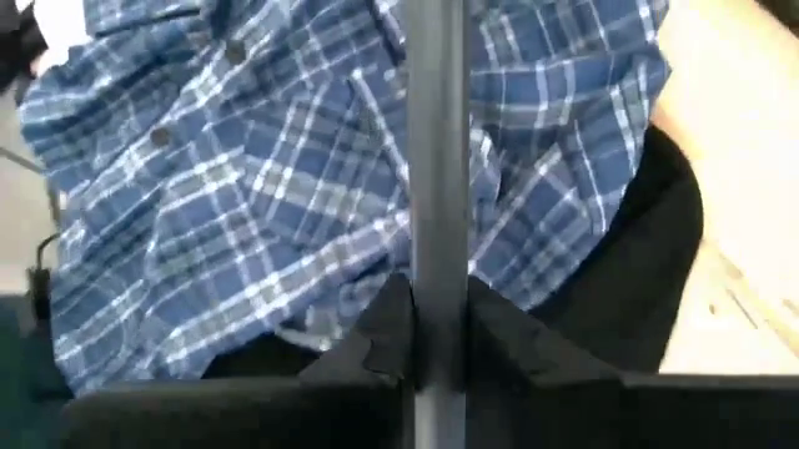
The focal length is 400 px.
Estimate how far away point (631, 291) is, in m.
0.268
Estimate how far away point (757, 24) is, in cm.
29.7
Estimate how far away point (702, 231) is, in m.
0.275
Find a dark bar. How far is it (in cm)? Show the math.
Pixel: (437, 278)
Edges: (412, 224), (468, 224)
Size in the image = 468 − 412 = 56 px
True size ≈ 1.2 cm
Depth = focal length × true size / size in the image = 400 × 1.2 / 56 = 8.6 cm
